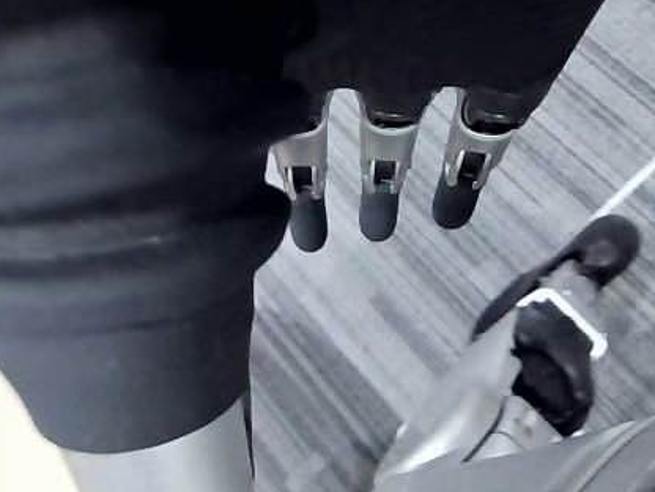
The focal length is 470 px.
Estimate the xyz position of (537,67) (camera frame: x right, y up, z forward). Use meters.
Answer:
(0.038, 0.032, 0.087)

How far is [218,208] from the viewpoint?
5.2 cm

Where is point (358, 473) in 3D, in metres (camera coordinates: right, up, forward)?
(0.039, -0.301, 0.591)

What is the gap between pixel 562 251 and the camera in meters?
0.53

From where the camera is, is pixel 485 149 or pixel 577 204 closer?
pixel 485 149

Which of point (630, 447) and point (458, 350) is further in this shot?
point (458, 350)

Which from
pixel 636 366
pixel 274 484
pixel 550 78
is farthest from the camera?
pixel 274 484

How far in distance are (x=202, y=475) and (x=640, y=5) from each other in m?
0.69

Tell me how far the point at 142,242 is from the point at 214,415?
2.4 centimetres

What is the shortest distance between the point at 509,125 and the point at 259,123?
106 millimetres

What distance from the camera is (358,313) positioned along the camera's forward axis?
24.96 inches

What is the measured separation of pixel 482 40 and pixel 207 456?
7.2 cm

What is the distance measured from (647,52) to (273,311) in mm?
563

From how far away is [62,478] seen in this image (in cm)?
26.7

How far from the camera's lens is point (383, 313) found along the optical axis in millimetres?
618

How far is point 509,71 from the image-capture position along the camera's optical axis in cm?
8.6

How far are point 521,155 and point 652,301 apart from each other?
22.6 cm

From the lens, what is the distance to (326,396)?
0.63 m

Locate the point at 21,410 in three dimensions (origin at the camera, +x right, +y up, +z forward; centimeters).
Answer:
(-18.4, -10.0, 29.1)

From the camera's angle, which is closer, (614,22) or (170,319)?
(170,319)

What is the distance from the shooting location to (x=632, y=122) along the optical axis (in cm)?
53.2

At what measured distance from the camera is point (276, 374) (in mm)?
674

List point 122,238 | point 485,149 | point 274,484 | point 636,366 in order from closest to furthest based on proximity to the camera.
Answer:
point 122,238, point 485,149, point 636,366, point 274,484
